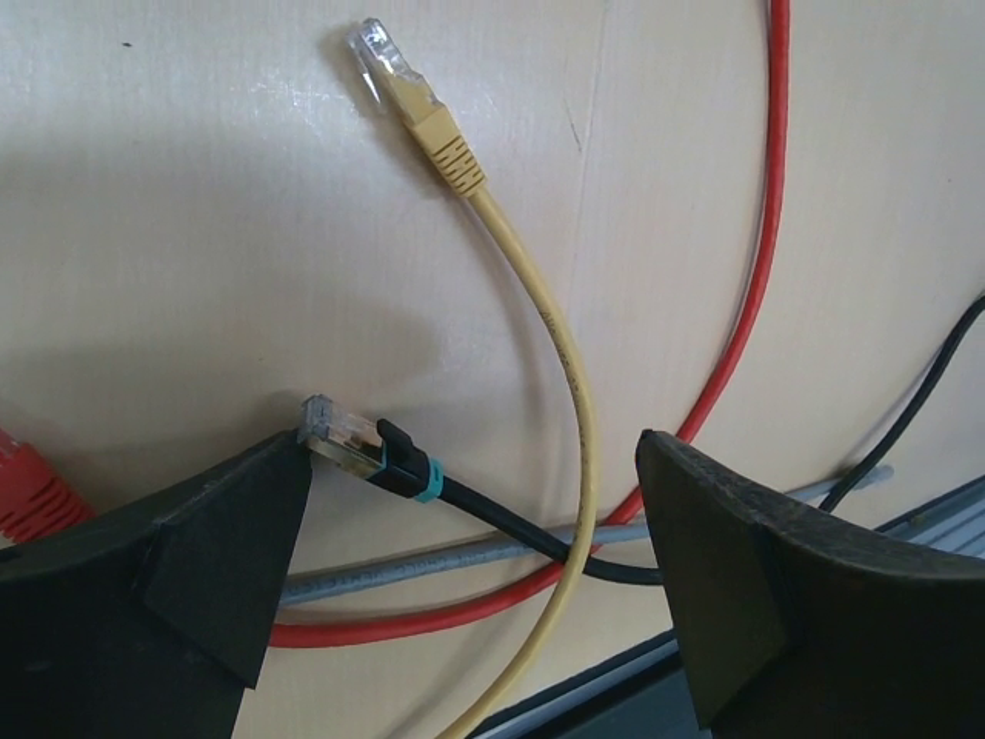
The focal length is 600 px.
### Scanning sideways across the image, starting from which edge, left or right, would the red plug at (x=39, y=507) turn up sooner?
left

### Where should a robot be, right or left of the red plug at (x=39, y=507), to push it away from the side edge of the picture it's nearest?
left

